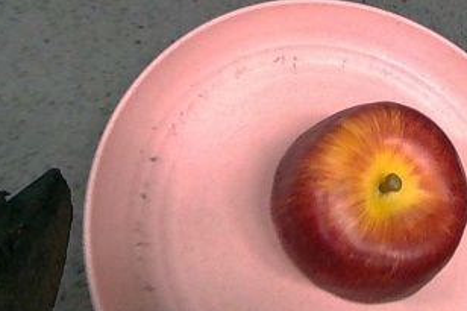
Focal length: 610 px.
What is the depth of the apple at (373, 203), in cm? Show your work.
Real span ≈ 7.6 cm
Opposite edges: (283, 248), (460, 160)
Span in pixels = √((460 − 283)² + (248 − 160)²) = 198 px
Depth = focal length × real span ÷ span in pixels = 610 × 7.6 ÷ 198 = 23.4 cm
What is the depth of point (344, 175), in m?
0.225
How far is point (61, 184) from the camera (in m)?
0.097
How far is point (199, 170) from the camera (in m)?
0.288
